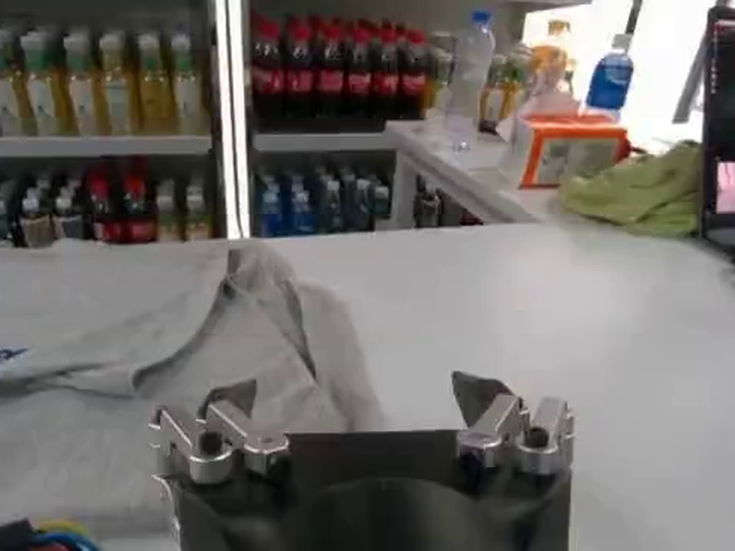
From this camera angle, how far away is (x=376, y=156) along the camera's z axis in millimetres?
1424

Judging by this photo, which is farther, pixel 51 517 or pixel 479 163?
pixel 479 163

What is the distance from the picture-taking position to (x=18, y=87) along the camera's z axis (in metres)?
0.98

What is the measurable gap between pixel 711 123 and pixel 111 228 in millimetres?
1135

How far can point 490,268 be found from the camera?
475mm

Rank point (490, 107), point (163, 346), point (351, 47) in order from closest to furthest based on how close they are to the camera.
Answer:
point (163, 346)
point (351, 47)
point (490, 107)

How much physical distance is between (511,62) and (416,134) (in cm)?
49.1

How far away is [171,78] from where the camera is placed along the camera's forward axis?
3.530ft

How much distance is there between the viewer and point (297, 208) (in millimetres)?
1248

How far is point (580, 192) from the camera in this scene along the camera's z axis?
61.8cm

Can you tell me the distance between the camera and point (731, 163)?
575 millimetres

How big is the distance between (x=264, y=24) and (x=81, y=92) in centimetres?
43.6

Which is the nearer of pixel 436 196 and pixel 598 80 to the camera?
pixel 598 80

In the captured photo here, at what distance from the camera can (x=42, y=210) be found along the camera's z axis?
3.557 feet

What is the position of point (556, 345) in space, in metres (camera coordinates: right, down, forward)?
(0.138, 0.051, 0.369)

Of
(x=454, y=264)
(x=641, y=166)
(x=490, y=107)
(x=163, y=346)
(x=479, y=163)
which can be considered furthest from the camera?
(x=490, y=107)

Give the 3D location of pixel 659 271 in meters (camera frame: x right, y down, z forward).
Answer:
(0.288, -0.003, 0.500)

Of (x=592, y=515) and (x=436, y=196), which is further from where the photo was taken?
(x=436, y=196)

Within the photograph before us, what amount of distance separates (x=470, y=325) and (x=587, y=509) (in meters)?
0.16

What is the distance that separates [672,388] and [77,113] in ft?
3.79

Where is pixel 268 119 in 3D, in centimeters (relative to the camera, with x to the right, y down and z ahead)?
(-23.7, -37.1, 117.5)

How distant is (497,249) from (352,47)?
0.84 meters

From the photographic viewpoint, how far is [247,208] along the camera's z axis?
1140 millimetres
